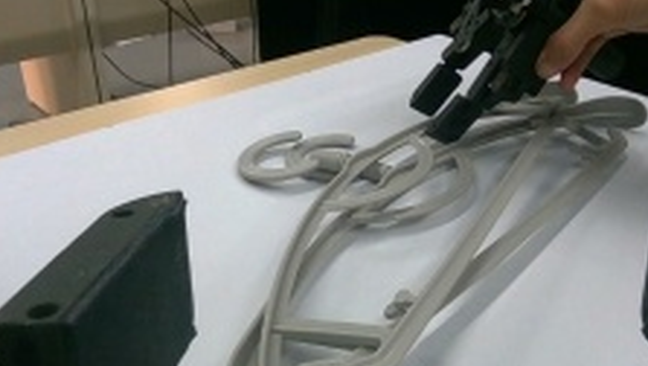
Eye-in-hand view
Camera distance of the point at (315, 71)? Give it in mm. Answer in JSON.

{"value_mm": 672}

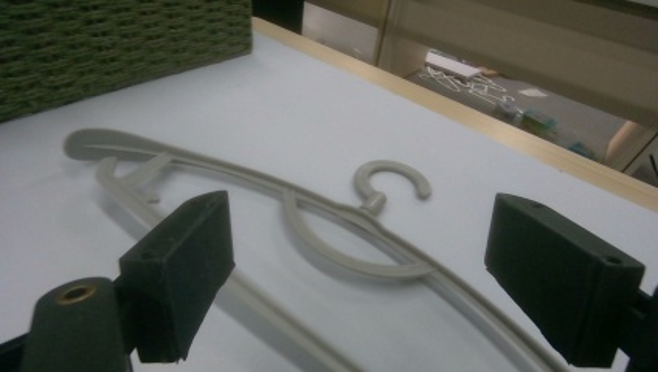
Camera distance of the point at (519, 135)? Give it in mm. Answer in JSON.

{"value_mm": 415}

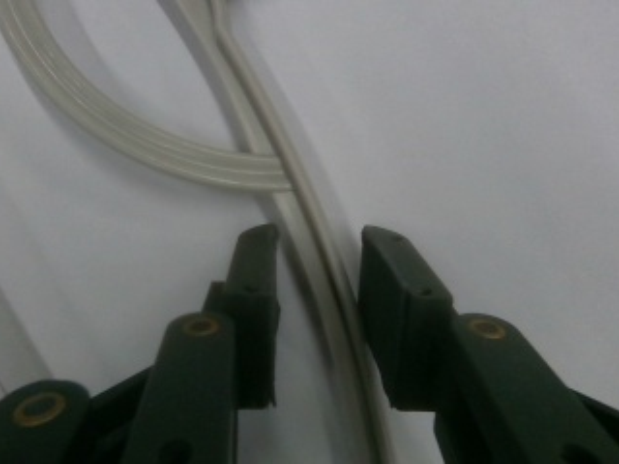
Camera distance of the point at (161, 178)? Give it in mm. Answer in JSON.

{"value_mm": 93}

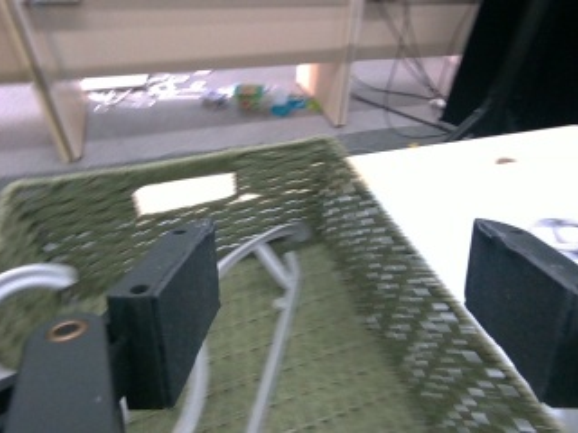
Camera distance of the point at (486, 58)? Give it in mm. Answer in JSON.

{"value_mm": 1404}

